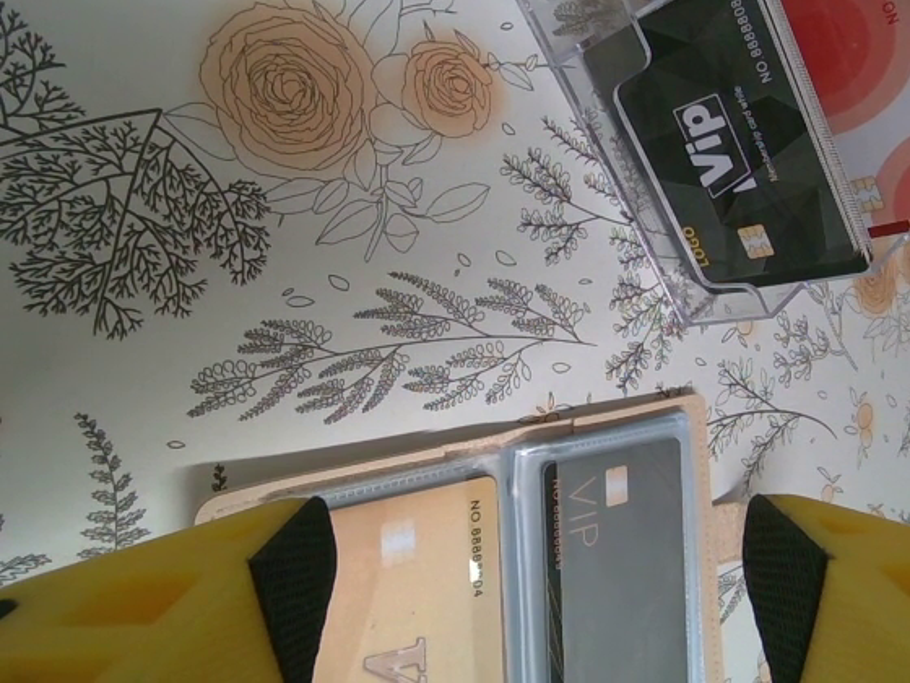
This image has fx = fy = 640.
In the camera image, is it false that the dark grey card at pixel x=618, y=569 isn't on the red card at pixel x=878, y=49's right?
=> no
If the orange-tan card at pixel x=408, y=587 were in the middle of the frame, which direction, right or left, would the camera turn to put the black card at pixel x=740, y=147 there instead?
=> right
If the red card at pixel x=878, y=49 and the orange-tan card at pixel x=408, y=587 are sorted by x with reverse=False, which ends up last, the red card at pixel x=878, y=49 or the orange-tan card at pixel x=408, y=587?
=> the red card
